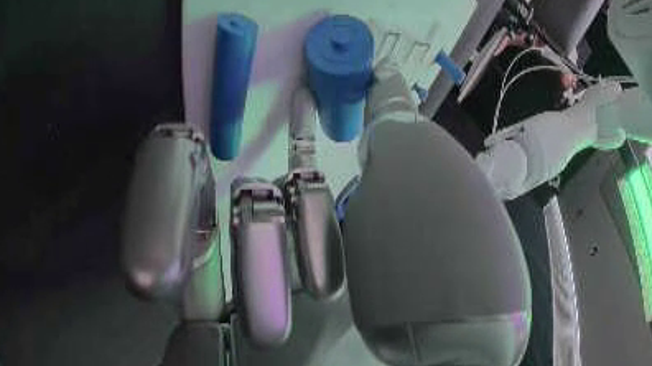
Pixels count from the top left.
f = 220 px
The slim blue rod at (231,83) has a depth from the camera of 2.9 inches.
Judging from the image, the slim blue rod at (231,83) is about 2.0 inches long.
